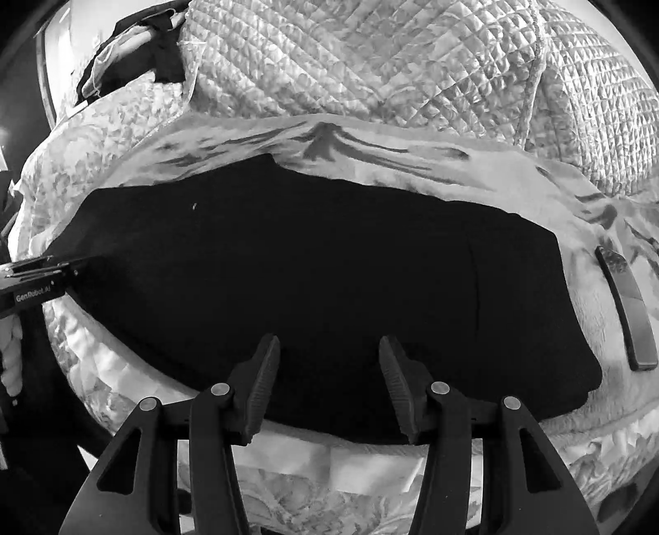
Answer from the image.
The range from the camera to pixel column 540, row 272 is six inches.
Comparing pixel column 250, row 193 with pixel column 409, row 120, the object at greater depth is pixel column 409, row 120.
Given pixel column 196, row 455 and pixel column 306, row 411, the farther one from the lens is pixel column 306, row 411.
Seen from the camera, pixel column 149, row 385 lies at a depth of five inches.
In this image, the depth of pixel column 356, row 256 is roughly six inches.
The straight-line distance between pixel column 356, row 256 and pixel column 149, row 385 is seven inches.
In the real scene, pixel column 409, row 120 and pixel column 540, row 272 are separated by sixteen inches, point to point.
